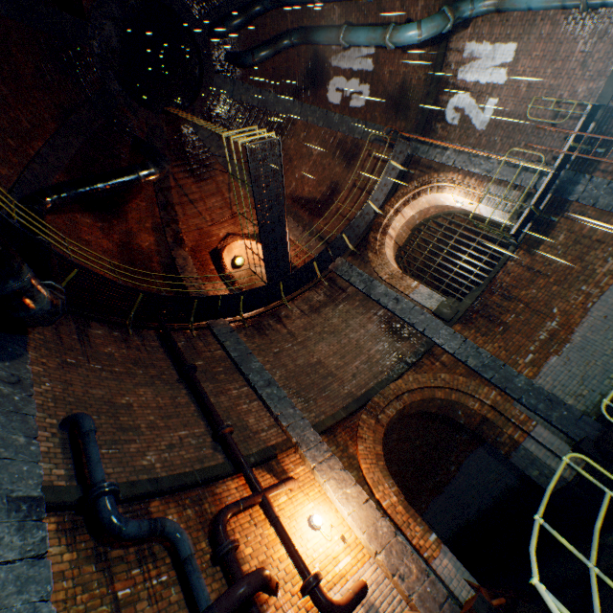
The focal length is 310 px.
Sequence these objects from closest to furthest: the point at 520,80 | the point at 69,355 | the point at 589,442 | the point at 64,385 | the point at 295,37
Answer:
the point at 64,385, the point at 69,355, the point at 589,442, the point at 520,80, the point at 295,37

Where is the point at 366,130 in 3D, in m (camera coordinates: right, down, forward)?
(2.50, -7.33, 12.79)

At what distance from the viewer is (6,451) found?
11.8ft

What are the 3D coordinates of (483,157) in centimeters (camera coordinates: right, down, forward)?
(574, -484, 996)

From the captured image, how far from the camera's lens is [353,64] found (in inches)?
480

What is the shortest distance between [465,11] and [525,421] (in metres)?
11.1

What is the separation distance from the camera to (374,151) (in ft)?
42.4

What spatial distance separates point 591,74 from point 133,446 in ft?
44.0

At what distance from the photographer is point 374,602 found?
5141 mm

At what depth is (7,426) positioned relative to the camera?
383 cm

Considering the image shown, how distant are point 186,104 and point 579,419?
57.1 ft

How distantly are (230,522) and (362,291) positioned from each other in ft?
27.3

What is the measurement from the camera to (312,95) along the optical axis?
13.3 metres

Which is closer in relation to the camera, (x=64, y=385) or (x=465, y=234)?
(x=64, y=385)

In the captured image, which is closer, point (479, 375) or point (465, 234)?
point (479, 375)

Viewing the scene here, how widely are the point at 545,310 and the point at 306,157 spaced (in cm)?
1121

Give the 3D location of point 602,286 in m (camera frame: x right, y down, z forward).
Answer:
(7.88, -0.52, 8.15)

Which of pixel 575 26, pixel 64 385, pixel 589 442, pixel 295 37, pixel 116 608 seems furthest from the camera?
pixel 295 37

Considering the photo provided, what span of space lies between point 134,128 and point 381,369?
13.1m

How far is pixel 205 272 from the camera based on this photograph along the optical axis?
1237cm

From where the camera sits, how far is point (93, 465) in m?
4.10

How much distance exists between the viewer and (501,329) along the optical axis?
30.1 ft

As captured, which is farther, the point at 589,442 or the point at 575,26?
the point at 575,26
